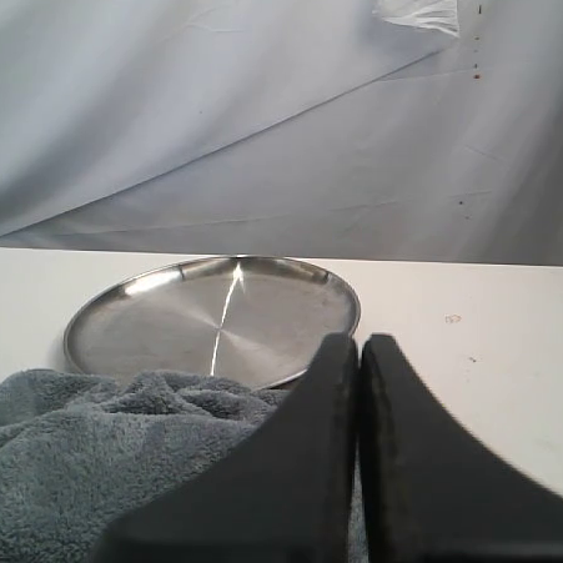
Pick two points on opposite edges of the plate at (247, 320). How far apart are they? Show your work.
True span ≈ 25.7 cm
Opposite edges: (76, 313), (354, 327)
Apparent span = sqrt((354 - 76)^2 + (327 - 313)^2) = 278 px
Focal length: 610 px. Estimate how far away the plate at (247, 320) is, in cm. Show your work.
Distance from the camera = focal length * true span / apparent span = 610 * 25.7 / 278 = 56.4 cm
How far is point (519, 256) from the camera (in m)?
1.287
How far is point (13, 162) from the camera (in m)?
1.234
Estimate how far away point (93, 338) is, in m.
0.548
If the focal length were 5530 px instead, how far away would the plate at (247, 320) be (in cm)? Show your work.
Distance from the camera = focal length * true span / apparent span = 5530 * 25.7 / 278 = 511.2 cm
